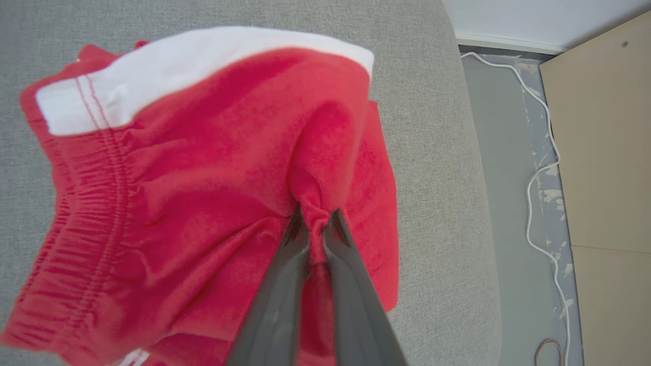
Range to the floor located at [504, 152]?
roughly 68.9cm

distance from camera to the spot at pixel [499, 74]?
roughly 72.9cm

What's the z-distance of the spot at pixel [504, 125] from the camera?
roughly 71.0cm

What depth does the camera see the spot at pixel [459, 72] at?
roughly 27.5cm

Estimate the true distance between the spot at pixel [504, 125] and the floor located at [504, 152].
roughly 8.7cm

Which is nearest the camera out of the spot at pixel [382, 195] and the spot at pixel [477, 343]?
the spot at pixel [382, 195]

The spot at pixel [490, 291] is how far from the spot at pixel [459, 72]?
roughly 23.5cm

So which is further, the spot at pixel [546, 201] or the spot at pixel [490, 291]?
the spot at pixel [546, 201]

